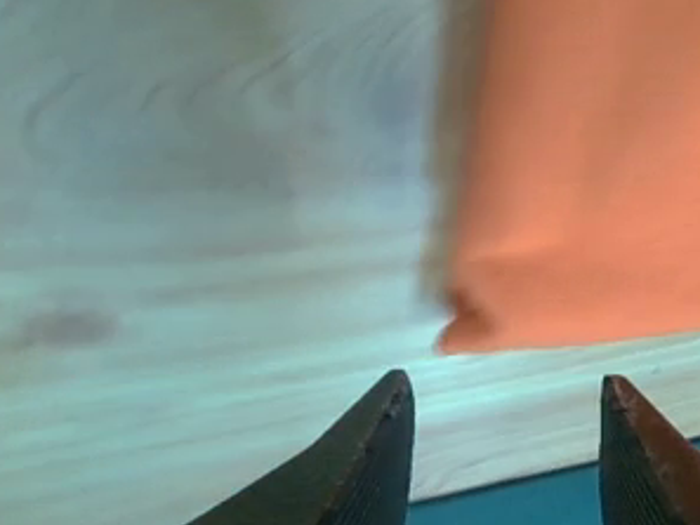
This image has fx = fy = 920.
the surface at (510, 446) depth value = 26 cm
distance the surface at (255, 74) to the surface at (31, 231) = 5 cm
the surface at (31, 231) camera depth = 16 cm
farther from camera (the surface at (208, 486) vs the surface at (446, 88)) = the surface at (208, 486)
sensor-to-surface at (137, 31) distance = 13 cm
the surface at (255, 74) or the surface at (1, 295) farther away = the surface at (1, 295)
